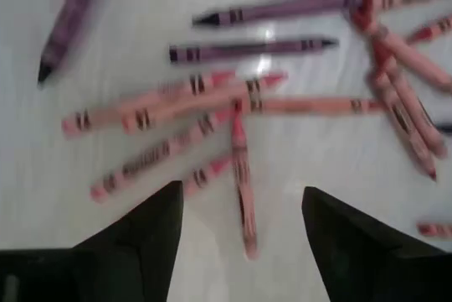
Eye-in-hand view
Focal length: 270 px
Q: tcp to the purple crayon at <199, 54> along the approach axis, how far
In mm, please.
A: Looks like 50 mm.
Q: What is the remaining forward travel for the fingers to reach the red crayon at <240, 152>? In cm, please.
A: Around 4.9 cm forward.
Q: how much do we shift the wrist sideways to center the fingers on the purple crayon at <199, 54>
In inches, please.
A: That's 0.8 in to the left.
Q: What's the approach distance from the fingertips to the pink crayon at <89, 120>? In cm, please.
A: 3.6 cm.
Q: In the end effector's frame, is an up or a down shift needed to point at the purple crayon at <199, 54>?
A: You'd move up.
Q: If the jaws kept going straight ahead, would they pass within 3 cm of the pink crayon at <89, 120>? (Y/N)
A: N
